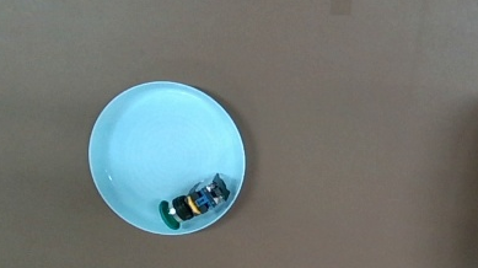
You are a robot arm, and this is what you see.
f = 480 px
The blue plate @ (165,137) has a width of 18.7 cm.
The depth at the blue plate @ (165,137) is 57.3 cm.
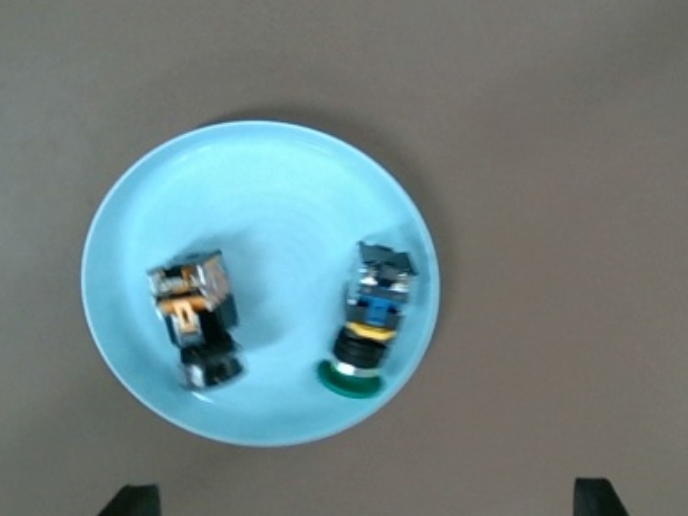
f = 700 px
The depth at the blue plate @ (278,197) is 37.3 cm.
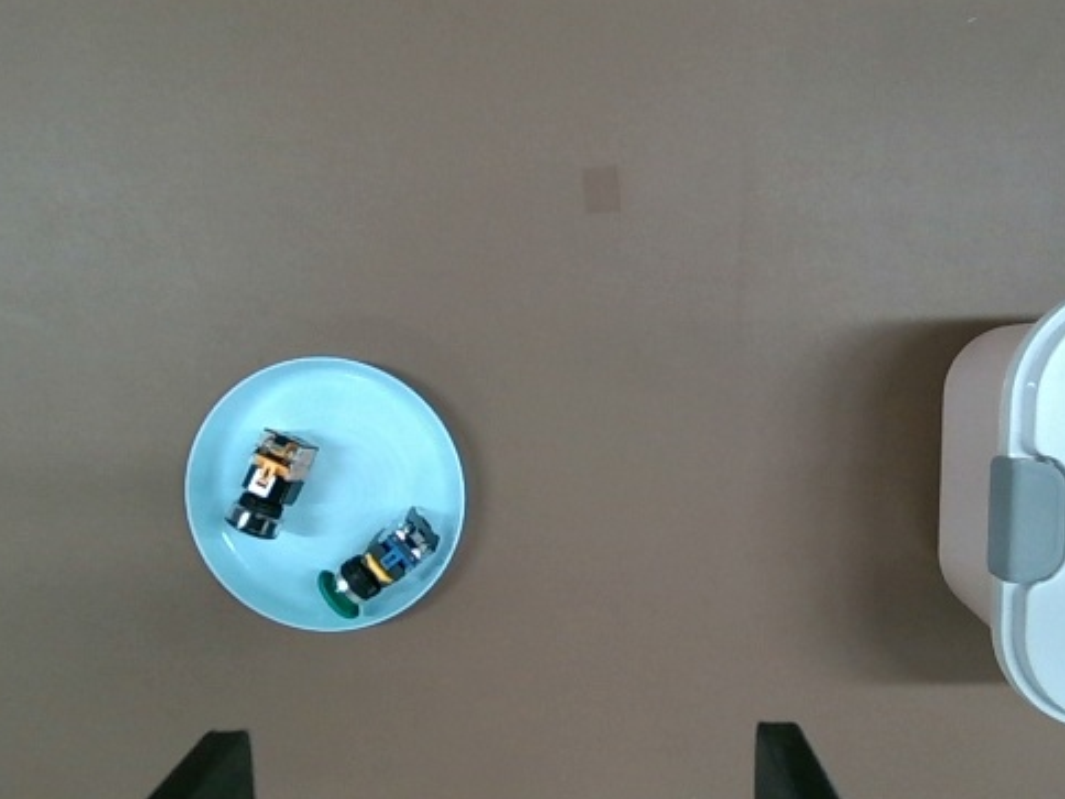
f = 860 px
The depth at the blue plate @ (388,458) is 57.9 cm.
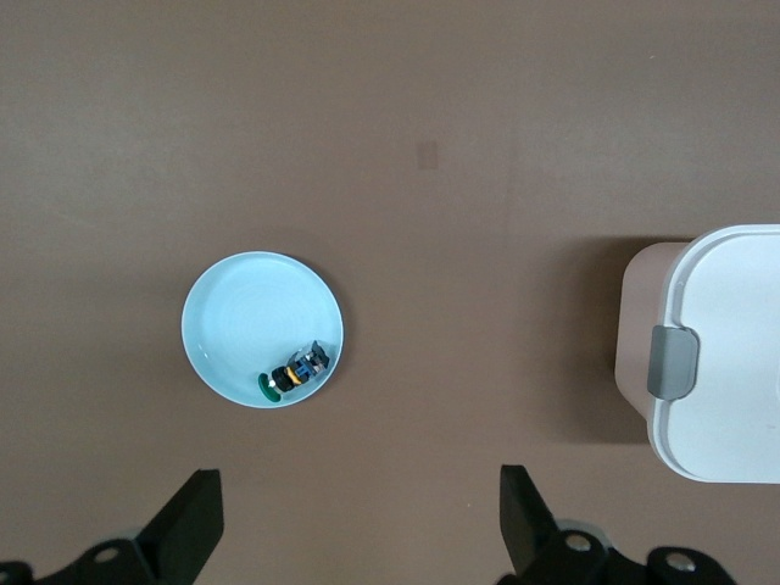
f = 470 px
The depth at the blue plate @ (258,305) is 55.3 cm.
